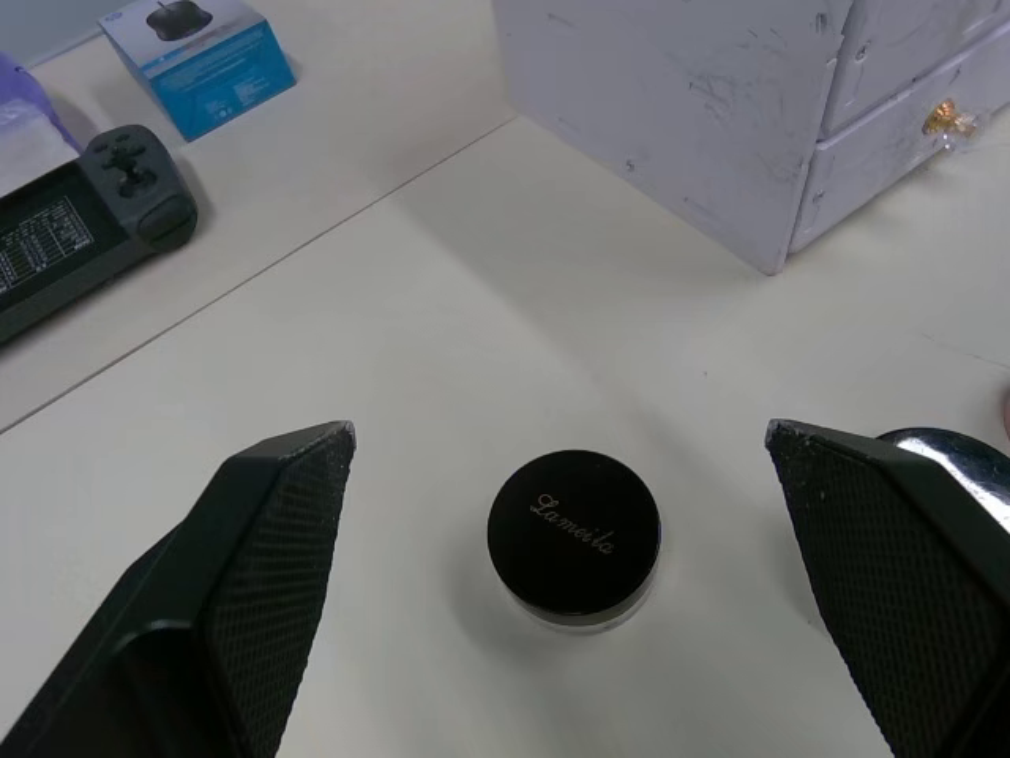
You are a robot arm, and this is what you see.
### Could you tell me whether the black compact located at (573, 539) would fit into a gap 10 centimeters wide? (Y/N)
Y

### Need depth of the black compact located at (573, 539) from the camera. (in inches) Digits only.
7.4

